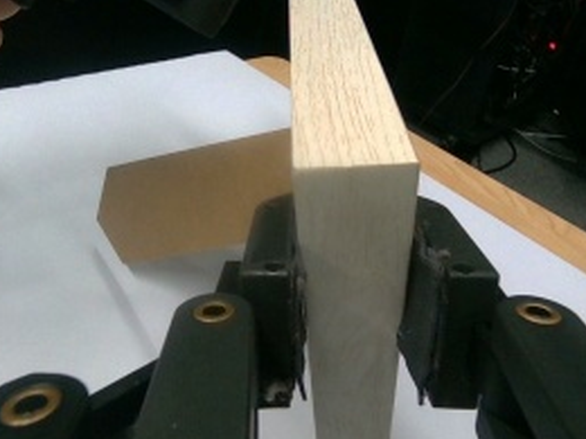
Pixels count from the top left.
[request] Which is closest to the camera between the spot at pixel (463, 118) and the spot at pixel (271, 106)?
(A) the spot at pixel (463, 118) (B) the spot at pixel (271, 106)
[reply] B
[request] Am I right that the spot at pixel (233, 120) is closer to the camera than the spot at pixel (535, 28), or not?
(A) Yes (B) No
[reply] A
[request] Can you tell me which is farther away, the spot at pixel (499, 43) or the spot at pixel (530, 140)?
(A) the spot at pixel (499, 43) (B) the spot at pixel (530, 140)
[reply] B
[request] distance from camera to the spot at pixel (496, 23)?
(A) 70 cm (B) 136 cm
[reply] B
